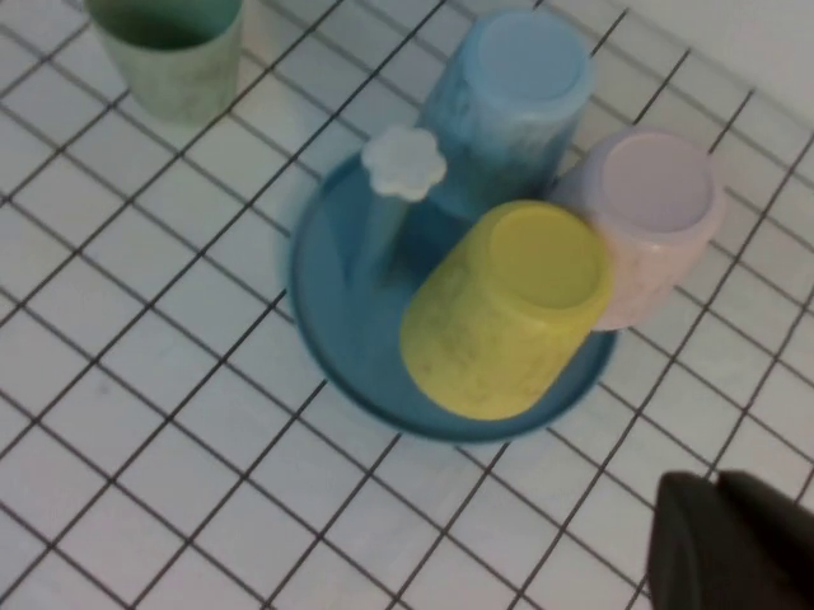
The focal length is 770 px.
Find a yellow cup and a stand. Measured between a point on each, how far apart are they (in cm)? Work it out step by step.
Yellow cup: at (509, 311), depth ~ 28.1 cm
Stand: at (333, 299), depth ~ 42.3 cm
Offset in the image plane ~ 7.7 cm
Depth offset = 42.3 - 28.1 = 14.2 cm
Total distance = sqrt(offset in the image plane**2 + depth offset**2) = sqrt(7.7**2 + 14.2**2) = 16.2 cm
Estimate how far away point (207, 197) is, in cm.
43.2
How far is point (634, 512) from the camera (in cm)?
41.4
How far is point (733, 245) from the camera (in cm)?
47.6
